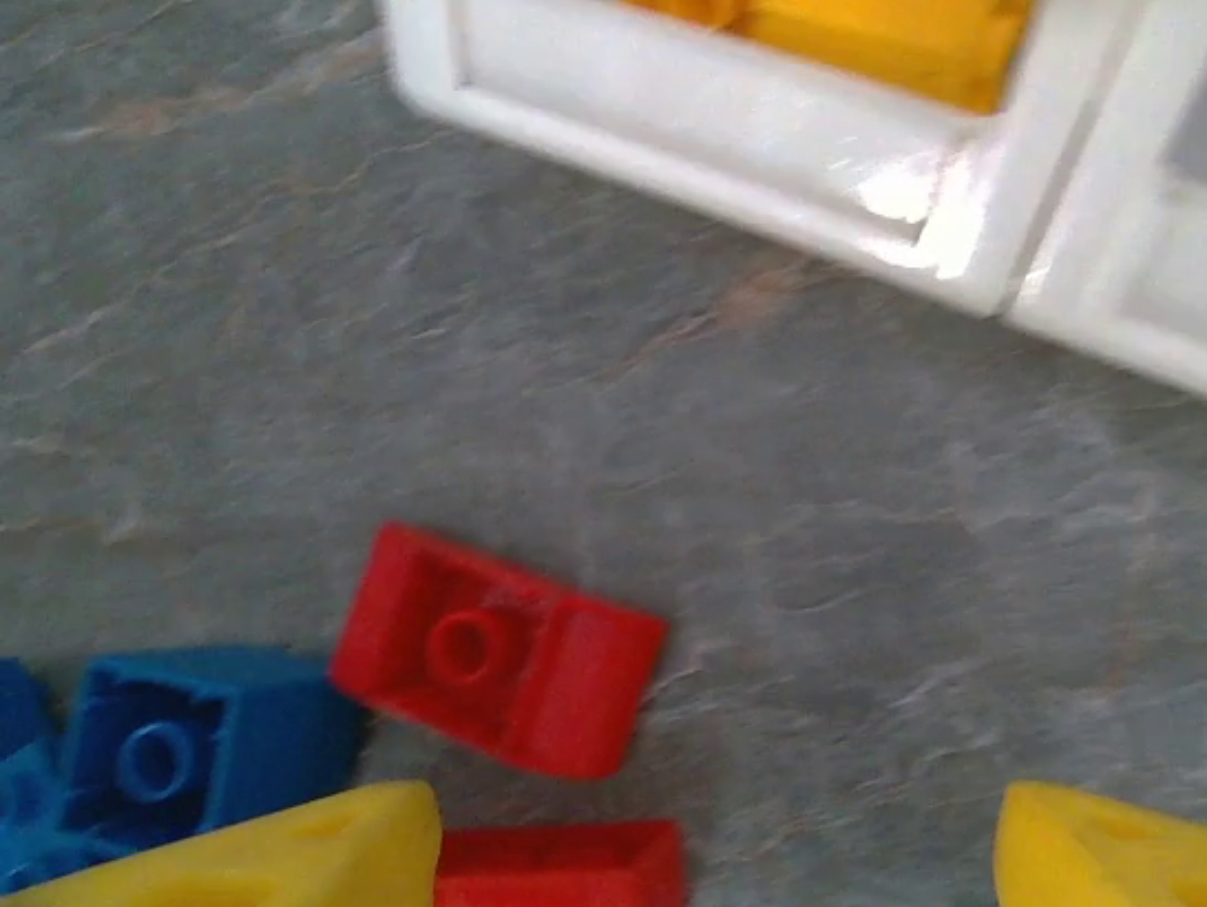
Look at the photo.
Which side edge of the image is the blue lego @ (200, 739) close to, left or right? left
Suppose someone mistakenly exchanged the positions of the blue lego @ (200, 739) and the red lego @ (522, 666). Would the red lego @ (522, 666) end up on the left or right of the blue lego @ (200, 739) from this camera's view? left
